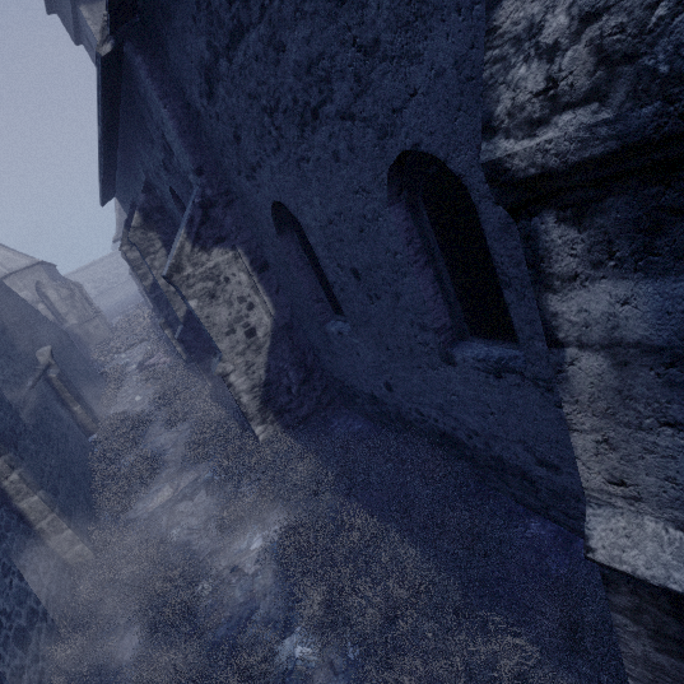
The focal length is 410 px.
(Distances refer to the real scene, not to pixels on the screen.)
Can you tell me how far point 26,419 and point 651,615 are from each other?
1043 cm

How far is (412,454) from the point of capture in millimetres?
6065

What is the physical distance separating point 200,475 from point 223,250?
475 centimetres

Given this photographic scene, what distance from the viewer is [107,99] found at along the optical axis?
24.4 feet

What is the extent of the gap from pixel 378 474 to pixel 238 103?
17.3 ft

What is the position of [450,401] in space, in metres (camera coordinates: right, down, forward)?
(1.28, 0.71, 4.88)

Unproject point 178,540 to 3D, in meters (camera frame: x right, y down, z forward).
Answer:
(-2.80, 3.40, 6.91)

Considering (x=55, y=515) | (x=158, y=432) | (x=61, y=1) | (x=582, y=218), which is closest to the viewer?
(x=582, y=218)

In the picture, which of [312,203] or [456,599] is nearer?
[456,599]

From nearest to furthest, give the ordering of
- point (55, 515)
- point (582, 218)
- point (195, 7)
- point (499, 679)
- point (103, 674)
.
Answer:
1. point (582, 218)
2. point (499, 679)
3. point (195, 7)
4. point (103, 674)
5. point (55, 515)

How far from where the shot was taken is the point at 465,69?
8.19 feet

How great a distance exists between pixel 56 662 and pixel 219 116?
762 cm

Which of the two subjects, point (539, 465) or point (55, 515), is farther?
point (55, 515)

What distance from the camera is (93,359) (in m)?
25.9

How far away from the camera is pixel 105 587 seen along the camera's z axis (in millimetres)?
6126

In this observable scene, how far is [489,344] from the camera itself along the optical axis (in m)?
4.07

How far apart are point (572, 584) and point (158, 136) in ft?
28.3

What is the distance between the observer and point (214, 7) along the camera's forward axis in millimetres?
4225

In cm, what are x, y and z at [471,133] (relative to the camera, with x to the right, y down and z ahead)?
(85, -137, 270)

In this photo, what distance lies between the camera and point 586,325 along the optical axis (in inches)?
65.6

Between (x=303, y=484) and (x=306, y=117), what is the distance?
502cm

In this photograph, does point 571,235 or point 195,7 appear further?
point 195,7

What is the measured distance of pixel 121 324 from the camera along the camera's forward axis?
1424 inches
